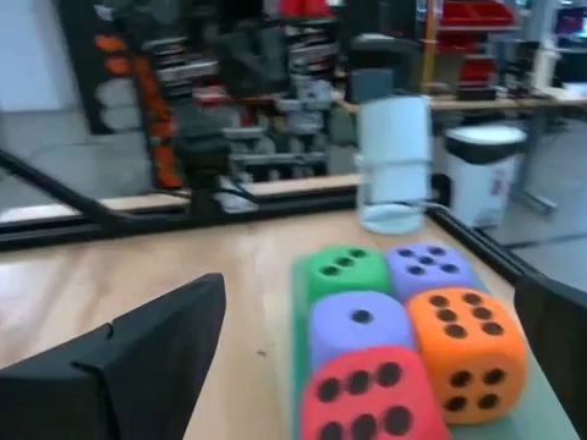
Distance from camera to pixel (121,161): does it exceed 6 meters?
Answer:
no
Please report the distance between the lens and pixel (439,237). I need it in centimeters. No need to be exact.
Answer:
59 centimeters
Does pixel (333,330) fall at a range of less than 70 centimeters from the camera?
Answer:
yes
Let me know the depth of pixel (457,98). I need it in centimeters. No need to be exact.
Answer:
238 centimeters
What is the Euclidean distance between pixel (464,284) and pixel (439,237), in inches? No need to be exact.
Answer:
10 inches
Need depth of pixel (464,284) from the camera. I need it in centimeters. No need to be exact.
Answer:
34 centimeters
